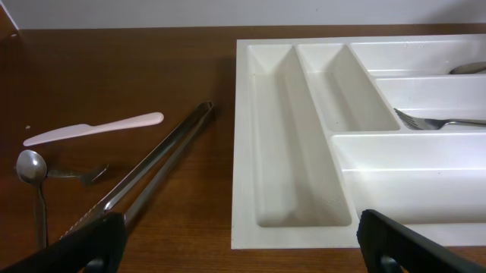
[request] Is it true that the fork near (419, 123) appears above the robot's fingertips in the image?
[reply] Yes
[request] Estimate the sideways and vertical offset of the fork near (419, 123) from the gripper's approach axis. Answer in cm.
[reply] right by 23.3, then down by 5.5
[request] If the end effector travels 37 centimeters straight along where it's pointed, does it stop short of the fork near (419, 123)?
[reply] No
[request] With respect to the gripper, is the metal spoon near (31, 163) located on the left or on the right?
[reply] left
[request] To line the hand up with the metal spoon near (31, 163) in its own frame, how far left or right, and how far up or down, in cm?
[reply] left by 23.2, then down by 7.1
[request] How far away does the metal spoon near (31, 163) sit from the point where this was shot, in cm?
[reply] 26.7
